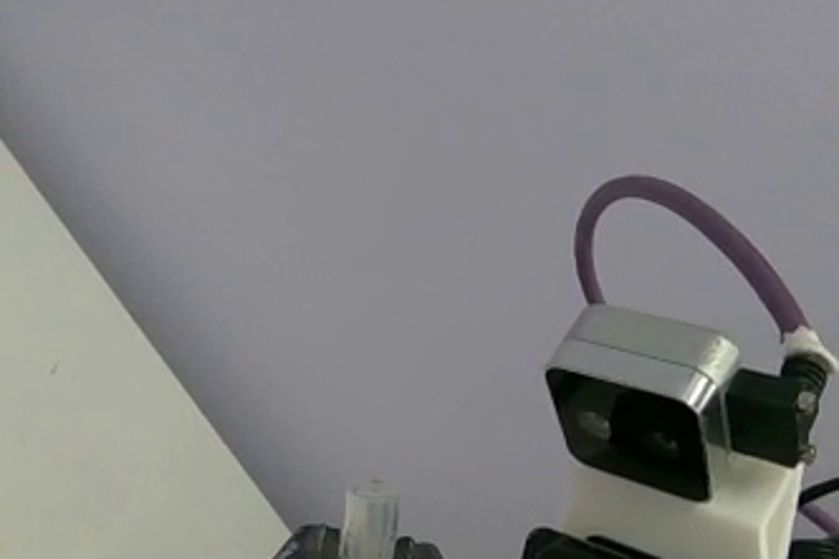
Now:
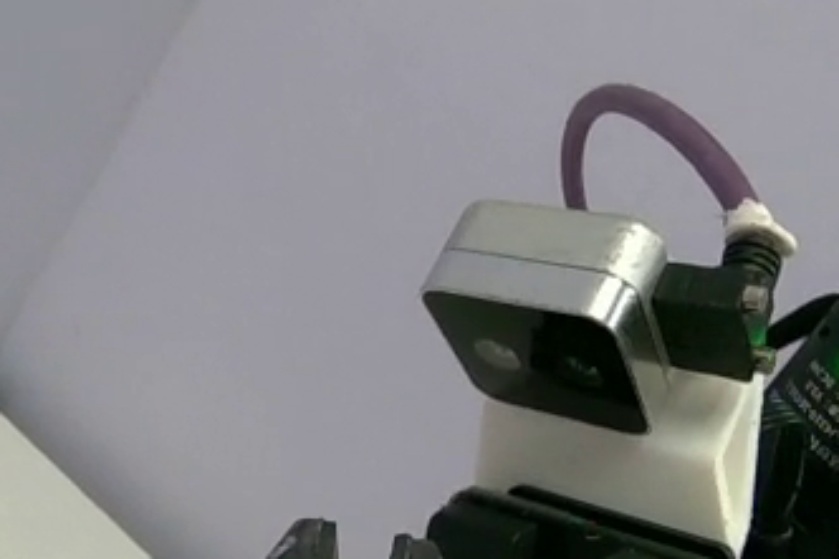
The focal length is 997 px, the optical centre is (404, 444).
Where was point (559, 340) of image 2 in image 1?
moved
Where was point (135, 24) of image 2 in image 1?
out of view
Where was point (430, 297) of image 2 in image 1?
moved
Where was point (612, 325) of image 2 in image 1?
moved
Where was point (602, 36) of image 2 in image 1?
out of view
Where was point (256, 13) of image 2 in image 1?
out of view
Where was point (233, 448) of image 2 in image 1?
[180, 126]
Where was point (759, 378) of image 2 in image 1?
moved
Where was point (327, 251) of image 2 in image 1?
out of view
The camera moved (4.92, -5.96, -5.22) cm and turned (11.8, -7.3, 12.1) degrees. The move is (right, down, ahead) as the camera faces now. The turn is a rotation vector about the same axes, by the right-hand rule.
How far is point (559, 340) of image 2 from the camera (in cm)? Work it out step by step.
In image 1: it moved, so can't triangulate
Depth by eye ≈ 18.0 cm
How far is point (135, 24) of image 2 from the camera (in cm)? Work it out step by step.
In image 1: out of view, so can't triangulate
Depth by eye ≈ 80.8 cm
